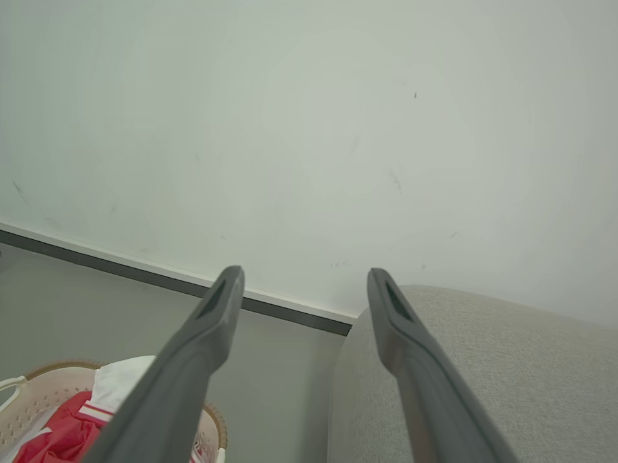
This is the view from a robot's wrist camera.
What's the camera's distance to the point at (114, 224) (inches)? Round it. Format: JSON

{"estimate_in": 31}

How far away does the point at (221, 259) sit from the point where this was shot (inches)? Round it. Format: JSON

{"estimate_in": 31}

How far away does the point at (16, 121) sit from the point where this was shot (inches)? Round it. Format: JSON

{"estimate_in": 28}

What's the 3D distance the point at (16, 121) to the point at (308, 138) (inches)? Round it. Format: JSON

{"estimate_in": 27}

Estimate depth: the point at (402, 152). In inches, please. Round it. Format: JSON

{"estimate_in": 25}

Which of the point at (306, 263) and the point at (509, 319) is at the front, depth-wise? Format: JSON

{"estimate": "point at (509, 319)"}

Say the depth of the point at (308, 138). In inches, please. Round it. Format: JSON

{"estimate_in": 26}

How far is the point at (306, 263) to the point at (114, 224) (inches)? Round it. Format: JSON

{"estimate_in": 19}

